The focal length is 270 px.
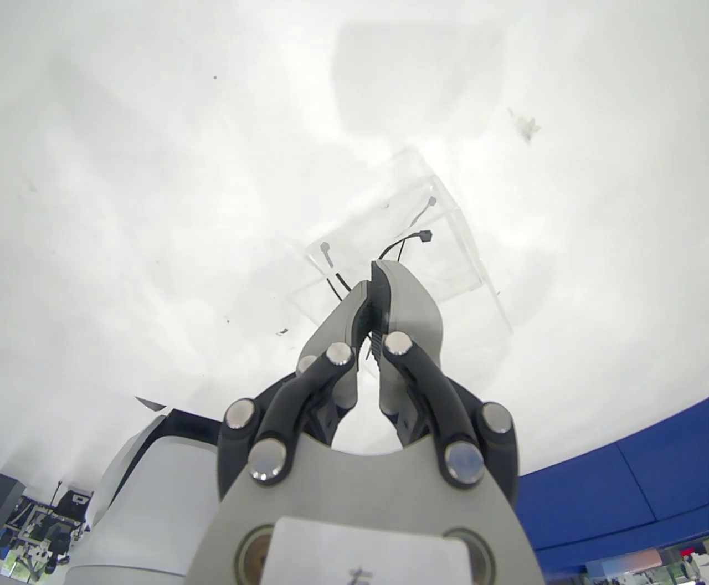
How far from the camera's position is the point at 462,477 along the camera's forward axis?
53mm

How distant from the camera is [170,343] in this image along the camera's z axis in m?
0.225

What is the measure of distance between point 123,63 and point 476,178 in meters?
0.172

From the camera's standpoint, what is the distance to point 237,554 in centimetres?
4.5

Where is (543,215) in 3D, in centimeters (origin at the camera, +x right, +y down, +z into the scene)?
(10.3, -3.6, 14.6)

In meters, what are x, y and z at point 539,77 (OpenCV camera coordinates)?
(0.077, -0.086, 0.107)

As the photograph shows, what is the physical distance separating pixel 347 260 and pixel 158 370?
232 millimetres

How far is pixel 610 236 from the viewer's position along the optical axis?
0.153 meters

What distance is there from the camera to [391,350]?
8.4cm

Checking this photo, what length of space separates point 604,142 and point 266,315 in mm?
223

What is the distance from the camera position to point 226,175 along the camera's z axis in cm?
13.6

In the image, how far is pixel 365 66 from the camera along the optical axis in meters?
0.108

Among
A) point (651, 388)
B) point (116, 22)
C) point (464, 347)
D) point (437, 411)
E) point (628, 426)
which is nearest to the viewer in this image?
point (437, 411)

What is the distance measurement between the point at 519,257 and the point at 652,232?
3.09 inches

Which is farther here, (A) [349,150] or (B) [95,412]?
(B) [95,412]

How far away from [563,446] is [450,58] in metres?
0.492

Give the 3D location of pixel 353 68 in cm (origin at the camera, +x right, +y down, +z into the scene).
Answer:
(-0.2, -8.9, 10.8)

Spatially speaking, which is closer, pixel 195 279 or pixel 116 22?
pixel 116 22

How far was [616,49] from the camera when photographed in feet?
0.322

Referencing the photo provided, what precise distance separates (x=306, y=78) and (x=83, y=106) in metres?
0.111

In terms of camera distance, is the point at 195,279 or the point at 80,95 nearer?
the point at 80,95

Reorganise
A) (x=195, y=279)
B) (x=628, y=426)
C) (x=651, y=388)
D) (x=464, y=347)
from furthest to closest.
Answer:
1. (x=628, y=426)
2. (x=651, y=388)
3. (x=464, y=347)
4. (x=195, y=279)

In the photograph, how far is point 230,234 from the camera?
0.517 ft
